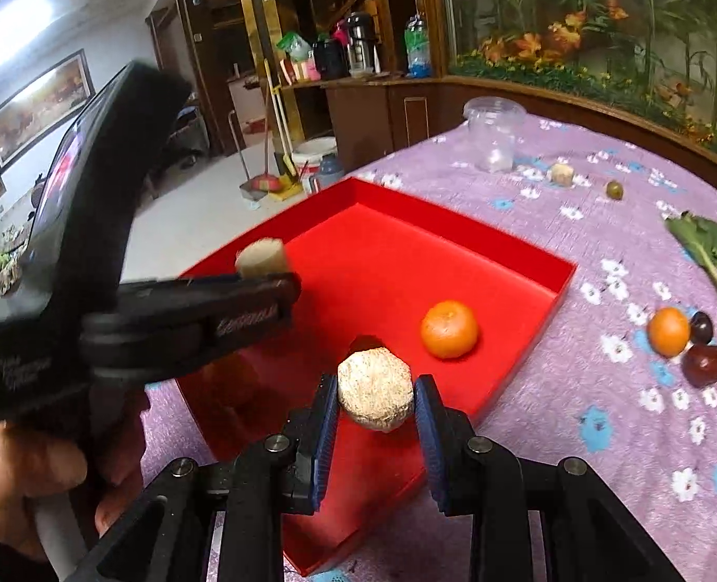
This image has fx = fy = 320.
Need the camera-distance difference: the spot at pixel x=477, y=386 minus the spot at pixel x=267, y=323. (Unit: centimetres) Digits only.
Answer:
5.9
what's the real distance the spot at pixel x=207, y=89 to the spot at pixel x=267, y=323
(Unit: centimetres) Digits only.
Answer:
378.8
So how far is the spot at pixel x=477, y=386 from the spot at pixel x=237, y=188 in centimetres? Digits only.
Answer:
268.9
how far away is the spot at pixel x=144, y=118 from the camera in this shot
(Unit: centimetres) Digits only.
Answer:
6.9
